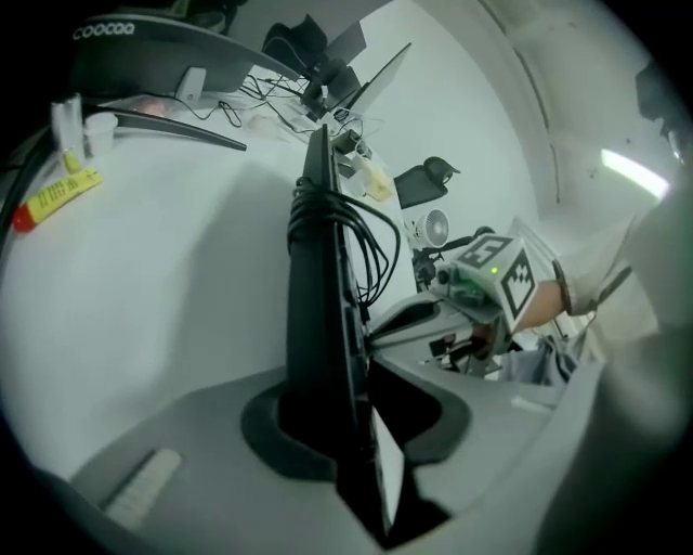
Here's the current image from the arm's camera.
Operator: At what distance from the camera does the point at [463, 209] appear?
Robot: roughly 1.815 meters
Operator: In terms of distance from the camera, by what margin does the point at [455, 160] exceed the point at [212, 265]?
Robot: roughly 1.452 meters
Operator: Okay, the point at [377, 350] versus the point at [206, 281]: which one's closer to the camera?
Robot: the point at [206, 281]
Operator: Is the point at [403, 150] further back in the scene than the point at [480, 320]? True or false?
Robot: true
